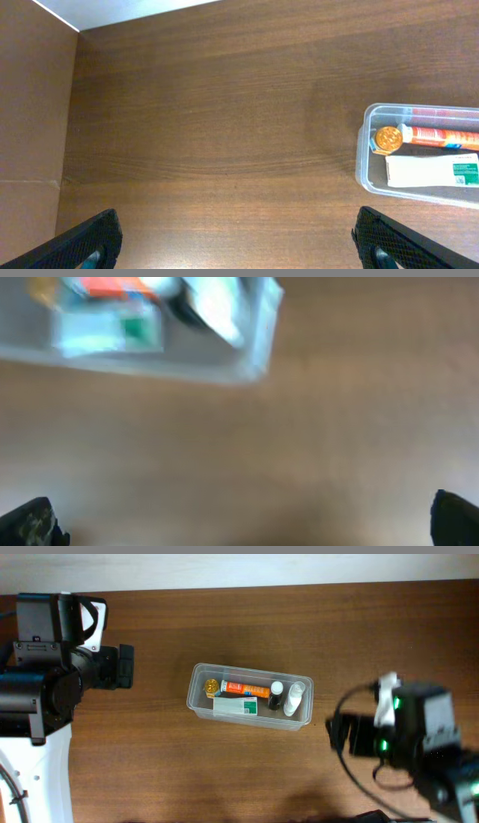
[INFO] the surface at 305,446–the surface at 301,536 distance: 3.5 in
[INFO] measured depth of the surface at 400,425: 13.8 in
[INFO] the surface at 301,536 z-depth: 14.6 in
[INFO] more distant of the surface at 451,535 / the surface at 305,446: the surface at 305,446
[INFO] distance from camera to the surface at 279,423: 14.9 in
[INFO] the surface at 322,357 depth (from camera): 14.5 in
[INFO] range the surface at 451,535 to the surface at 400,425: 11.5 in
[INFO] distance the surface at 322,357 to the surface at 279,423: 3.2 in
